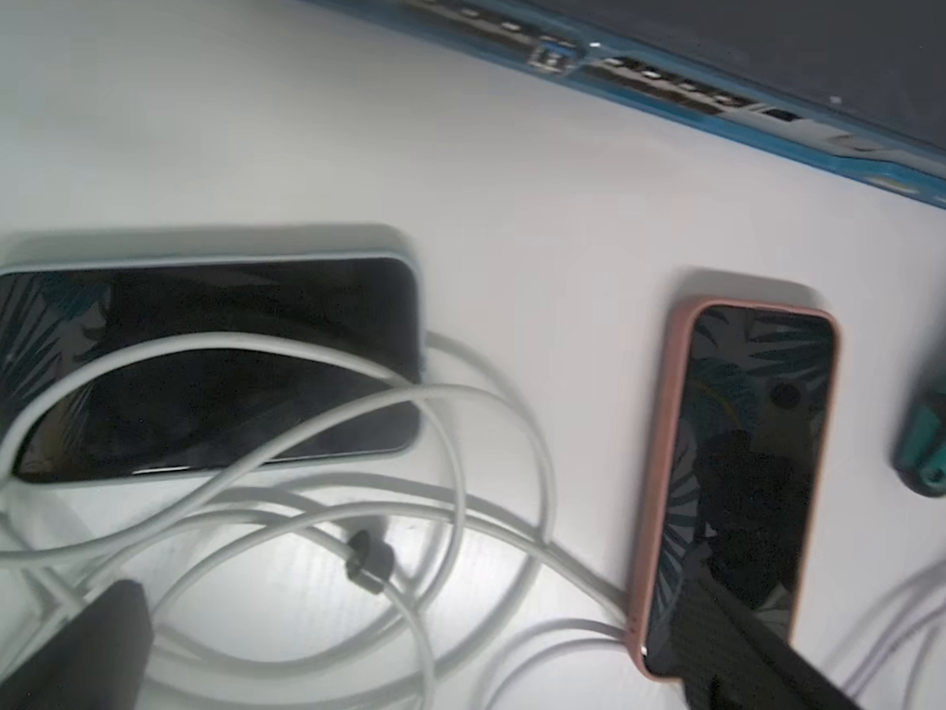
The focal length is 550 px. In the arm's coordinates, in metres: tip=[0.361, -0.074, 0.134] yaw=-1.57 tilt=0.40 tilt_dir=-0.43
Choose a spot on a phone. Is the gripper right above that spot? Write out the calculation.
Phone: pixel (749, 354)
Where the gripper would land: (360, 409)
Gap right in the picture: about 0.159 m
Gap up in the picture: about 0.011 m
Picture right, in the arm's axes = (cos(yaw), sin(yaw)) = (cos(-1.57), sin(-1.57)) = (0.001, -1.000)
Picture up, in the arm's axes = (-sin(yaw), cos(yaw)) = (1.000, 0.001)
Move = gap right * picture right + gap up * picture up = 0.159 * (0.001, -1.000) + 0.011 * (1.000, 0.001) = (0.011, -0.159) m
New position = tip + move = (0.361, -0.074) + (0.011, -0.159) = (0.372, -0.233) m
Distance to move = sqrt(0.011^2 + (-0.159)^2) = 0.159 m
Lined up (within 0.02 m)? 0.159 >= 0.02, so no
